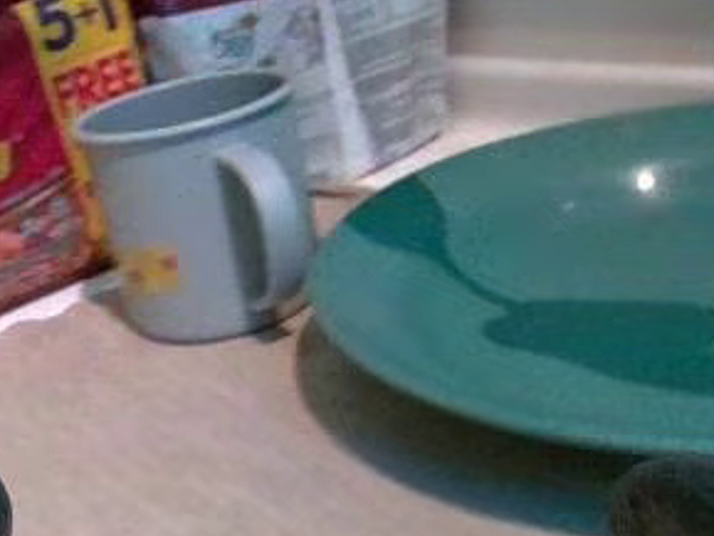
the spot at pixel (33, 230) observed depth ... 40 cm
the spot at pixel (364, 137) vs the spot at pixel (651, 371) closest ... the spot at pixel (651, 371)
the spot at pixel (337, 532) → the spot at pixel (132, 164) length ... 15 cm
